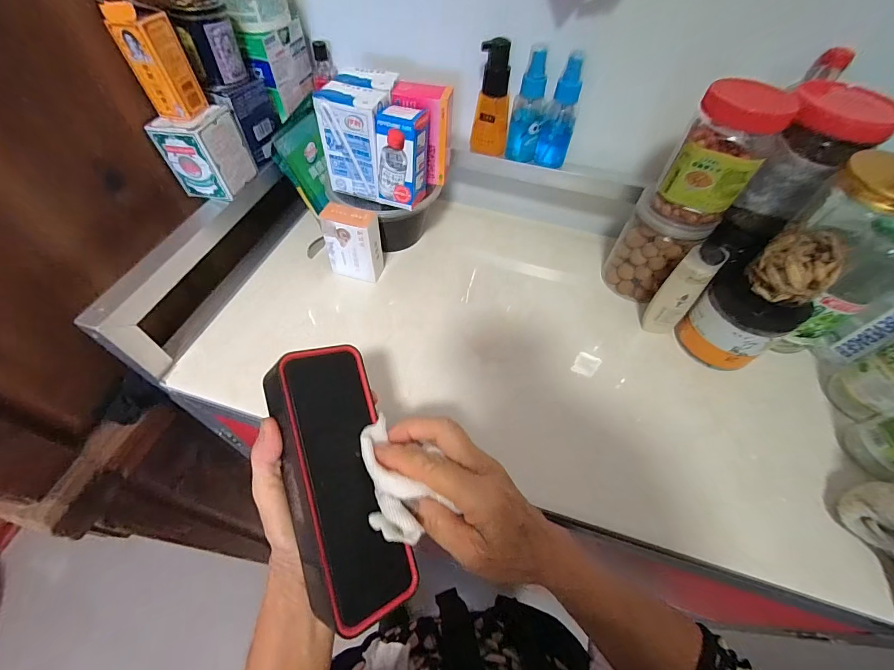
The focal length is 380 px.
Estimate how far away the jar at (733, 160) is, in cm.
35.5
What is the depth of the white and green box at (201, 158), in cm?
39.9
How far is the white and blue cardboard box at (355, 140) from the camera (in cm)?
41.8
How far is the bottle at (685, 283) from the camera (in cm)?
40.9
